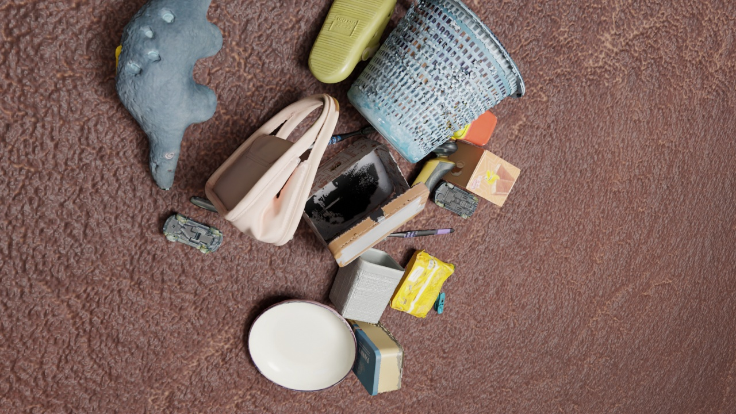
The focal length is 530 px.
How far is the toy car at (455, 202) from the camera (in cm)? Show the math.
Edge pixels: (434, 189), (475, 210)
Actual span ~ 8.8 cm
Span in the image = sqrt((475 - 434)**2 + (210 - 189)**2) = 46 px
Depth = focal length * actual span / span in the image = 530 * 8.8 / 46 = 101.4 cm
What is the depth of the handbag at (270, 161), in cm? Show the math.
Edge pixels: (316, 93), (260, 241)
Actual span ~ 22.9 cm
Span in the image = sqrt((316 - 260)**2 + (241 - 93)**2) = 158 px
Depth = focal length * actual span / span in the image = 530 * 22.9 / 158 = 76.8 cm
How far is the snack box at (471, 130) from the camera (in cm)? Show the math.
Edge pixels: (451, 138), (491, 111)
Actual span ~ 8.4 cm
Span in the image = sqrt((491 - 451)**2 + (138 - 111)**2) = 48 px
Depth = focal length * actual span / span in the image = 530 * 8.4 / 48 = 92.8 cm
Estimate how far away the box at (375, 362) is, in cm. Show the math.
Edge pixels: (368, 322), (375, 395)
Actual span ~ 13.0 cm
Span in the image = sqrt((375 - 368)**2 + (395 - 322)**2) = 73 px
Depth = focal length * actual span / span in the image = 530 * 13.0 / 73 = 94.4 cm
